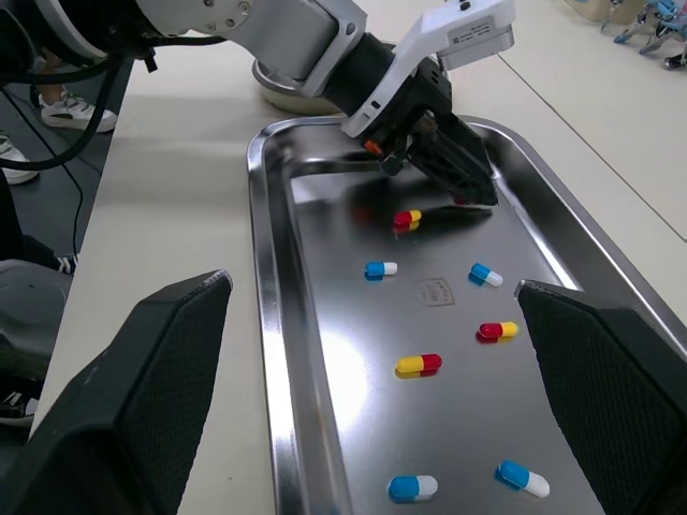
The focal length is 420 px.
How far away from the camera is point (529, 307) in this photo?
0.09 metres

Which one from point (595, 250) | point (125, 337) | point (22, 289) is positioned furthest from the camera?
point (22, 289)

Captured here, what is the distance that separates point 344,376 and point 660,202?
291 mm

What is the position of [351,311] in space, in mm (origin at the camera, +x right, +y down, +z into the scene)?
(5, 27, 225)

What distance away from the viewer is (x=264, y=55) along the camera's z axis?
9.72 inches

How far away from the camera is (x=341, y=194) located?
0.29 m

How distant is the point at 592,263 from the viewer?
24.4 centimetres

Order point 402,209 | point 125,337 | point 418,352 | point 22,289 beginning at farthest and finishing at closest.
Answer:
point 22,289
point 402,209
point 418,352
point 125,337

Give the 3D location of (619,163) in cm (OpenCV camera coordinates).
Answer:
(23.5, -8.4, 34.4)

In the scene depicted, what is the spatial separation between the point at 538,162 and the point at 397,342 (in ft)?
0.58

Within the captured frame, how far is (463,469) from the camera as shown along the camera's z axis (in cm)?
17.8

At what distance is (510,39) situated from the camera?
0.722 ft

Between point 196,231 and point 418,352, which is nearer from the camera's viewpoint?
point 418,352

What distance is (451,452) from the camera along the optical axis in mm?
182

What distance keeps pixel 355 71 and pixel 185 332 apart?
0.22 meters

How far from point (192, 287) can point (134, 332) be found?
0.02 metres

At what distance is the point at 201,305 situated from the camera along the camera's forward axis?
0.08 metres

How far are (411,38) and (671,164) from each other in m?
0.28

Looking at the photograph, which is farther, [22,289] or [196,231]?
[22,289]

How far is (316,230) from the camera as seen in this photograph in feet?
0.86

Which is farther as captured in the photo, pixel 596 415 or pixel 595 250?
pixel 595 250

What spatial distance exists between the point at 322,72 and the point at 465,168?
10.7 cm

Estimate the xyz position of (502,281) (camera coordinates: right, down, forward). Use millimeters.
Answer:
(97, 12, 250)
